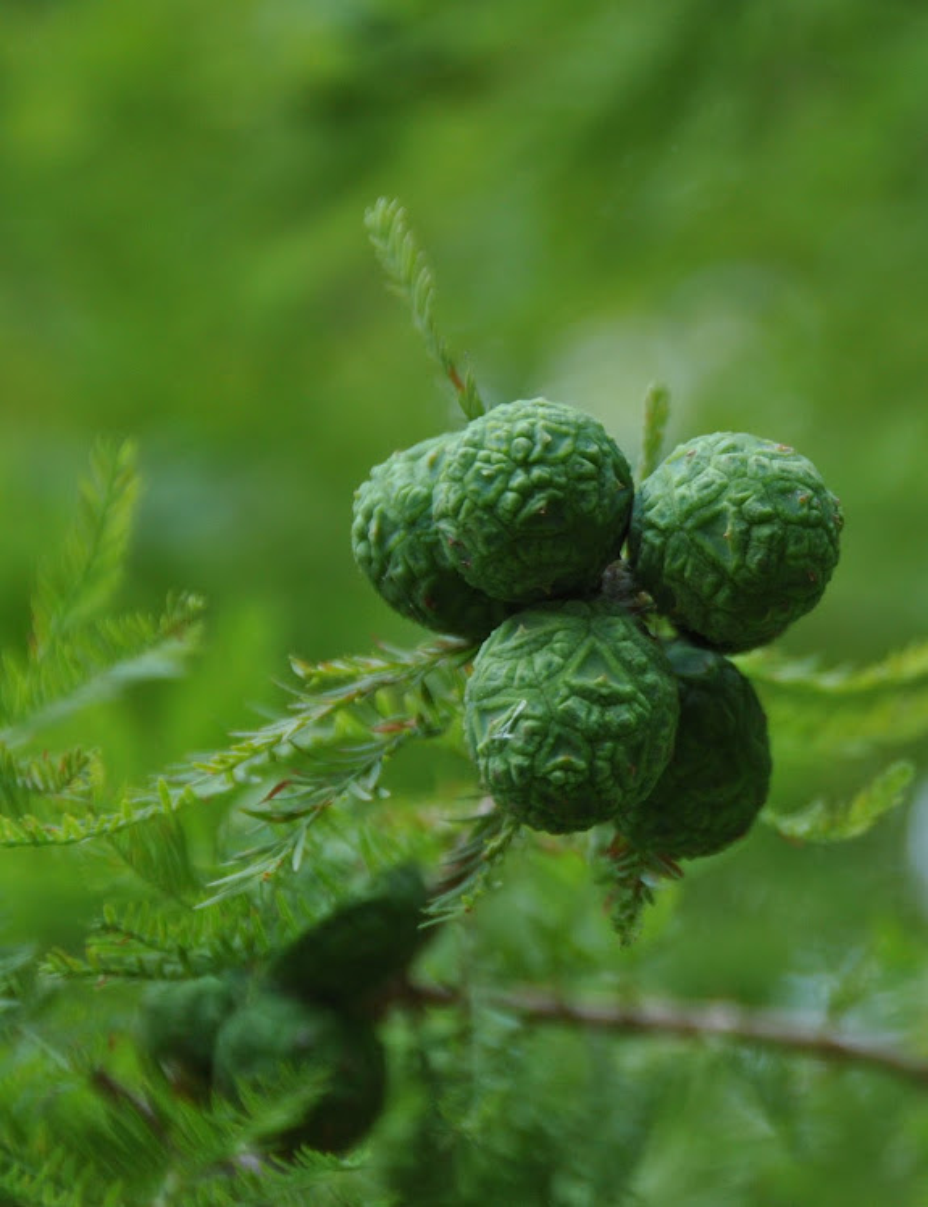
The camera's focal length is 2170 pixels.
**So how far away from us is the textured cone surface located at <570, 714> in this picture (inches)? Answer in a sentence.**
The textured cone surface located at <570, 714> sits about 9.4 in away.

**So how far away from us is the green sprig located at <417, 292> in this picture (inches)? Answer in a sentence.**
The green sprig located at <417, 292> sits about 10.6 in away.

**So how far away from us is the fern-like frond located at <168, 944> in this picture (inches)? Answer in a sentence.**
The fern-like frond located at <168, 944> sits about 9.8 in away.

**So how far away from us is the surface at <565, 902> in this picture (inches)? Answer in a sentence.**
The surface at <565, 902> sits about 13.5 in away.

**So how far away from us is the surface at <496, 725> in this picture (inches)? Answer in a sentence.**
The surface at <496, 725> sits about 9.4 in away.

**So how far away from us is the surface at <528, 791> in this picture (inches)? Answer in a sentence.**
The surface at <528, 791> sits about 9.4 in away.

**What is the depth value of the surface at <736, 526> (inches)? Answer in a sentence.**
That's 9.5 in.

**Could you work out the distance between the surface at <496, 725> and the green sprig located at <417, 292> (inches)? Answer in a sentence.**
They're about 2.4 in apart.

